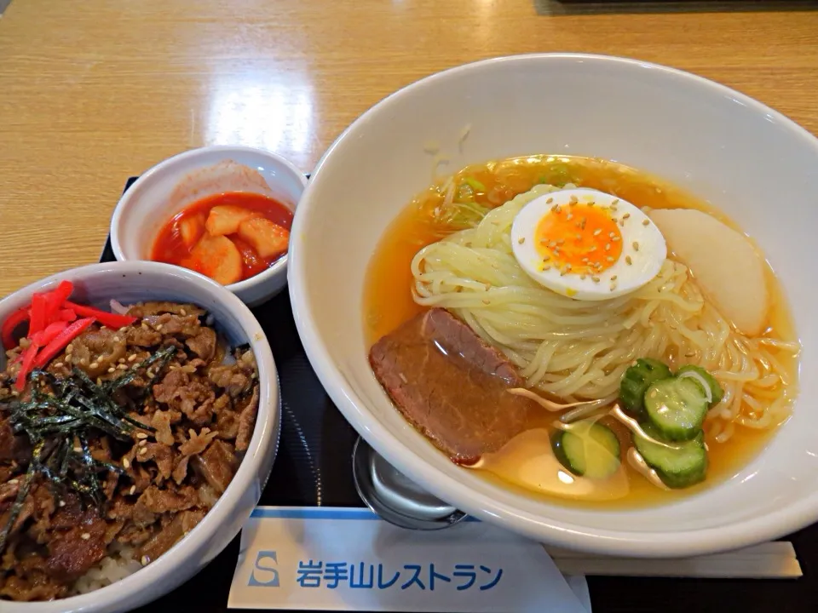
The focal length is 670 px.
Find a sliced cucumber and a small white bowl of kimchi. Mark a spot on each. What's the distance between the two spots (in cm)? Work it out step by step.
Sliced cucumber: at (673, 458), depth ≈ 23.5 cm
Small white bowl of kimchi: at (214, 217), depth ≈ 30.9 cm
Offset in the image plane ≈ 20.7 cm
Depth offset = 30.9 − 23.5 = 7.4 cm
Straight-line distance = √(offset in the image plane² + depth offset²) = √(20.7² + 7.4²) = 22.0 cm
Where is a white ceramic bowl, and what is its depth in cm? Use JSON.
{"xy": [194, 187], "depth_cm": 32.3}
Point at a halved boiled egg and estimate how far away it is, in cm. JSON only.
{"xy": [586, 244], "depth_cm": 25.7}
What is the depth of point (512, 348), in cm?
26.7
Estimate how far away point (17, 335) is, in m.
0.250
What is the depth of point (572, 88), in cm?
28.8
